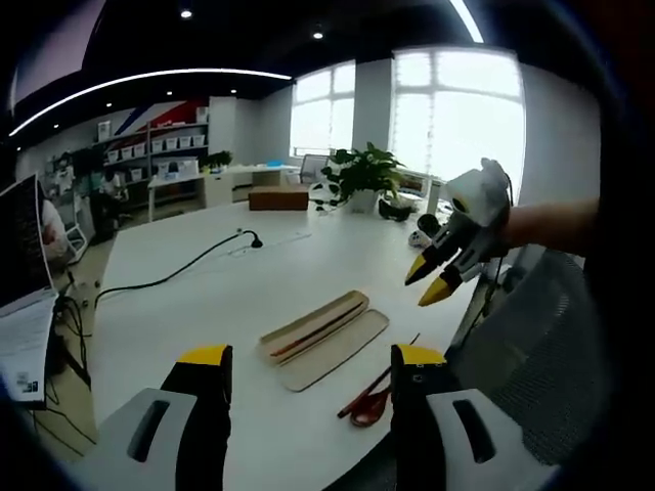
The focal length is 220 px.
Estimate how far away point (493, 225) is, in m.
0.197
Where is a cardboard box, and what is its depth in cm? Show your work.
Pixel: (290, 196)
Edge pixels: (249, 198), (308, 198)
Span in pixels = 308 − 249 = 59 px
Physical span ≈ 29.3 cm
Depth = focal length × physical span / span in pixels = 220 × 29.3 / 59 = 109.3 cm
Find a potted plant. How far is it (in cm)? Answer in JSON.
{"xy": [360, 176], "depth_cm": 102.5}
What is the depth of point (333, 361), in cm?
31.8
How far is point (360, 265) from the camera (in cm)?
61.1
